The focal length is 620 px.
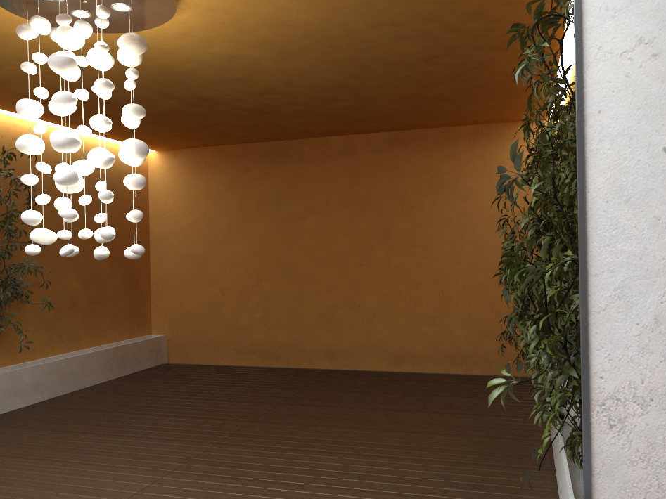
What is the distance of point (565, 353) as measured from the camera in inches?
94.0

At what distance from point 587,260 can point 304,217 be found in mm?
6435

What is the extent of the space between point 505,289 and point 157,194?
752 cm

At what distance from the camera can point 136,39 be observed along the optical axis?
3452mm

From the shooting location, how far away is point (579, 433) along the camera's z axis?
259cm

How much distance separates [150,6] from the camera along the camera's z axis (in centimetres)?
361

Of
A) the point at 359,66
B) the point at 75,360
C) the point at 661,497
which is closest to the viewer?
the point at 661,497

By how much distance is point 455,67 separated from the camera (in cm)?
518

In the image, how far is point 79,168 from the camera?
3526 mm

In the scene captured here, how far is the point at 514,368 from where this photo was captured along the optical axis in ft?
24.2

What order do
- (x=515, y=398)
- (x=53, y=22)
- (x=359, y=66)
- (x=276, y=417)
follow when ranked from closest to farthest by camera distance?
(x=515, y=398) → (x=53, y=22) → (x=359, y=66) → (x=276, y=417)

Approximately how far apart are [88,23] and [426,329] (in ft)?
17.5

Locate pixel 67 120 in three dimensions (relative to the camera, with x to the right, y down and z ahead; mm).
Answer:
(-2888, -1405, 6778)

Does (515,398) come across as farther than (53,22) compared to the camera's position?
No

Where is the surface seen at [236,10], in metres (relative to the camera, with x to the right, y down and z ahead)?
(-0.60, -1.48, 3.87)

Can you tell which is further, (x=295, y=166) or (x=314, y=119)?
(x=295, y=166)

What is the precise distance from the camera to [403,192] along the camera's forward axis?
777 cm

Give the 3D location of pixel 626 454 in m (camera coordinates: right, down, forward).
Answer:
(0.85, 0.59, 1.80)

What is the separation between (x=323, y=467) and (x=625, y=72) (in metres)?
3.32

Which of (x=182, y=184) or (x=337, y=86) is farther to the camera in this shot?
(x=182, y=184)

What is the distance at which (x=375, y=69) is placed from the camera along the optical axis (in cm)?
517

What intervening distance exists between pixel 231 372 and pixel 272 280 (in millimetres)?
1310

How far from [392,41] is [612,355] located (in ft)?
10.7
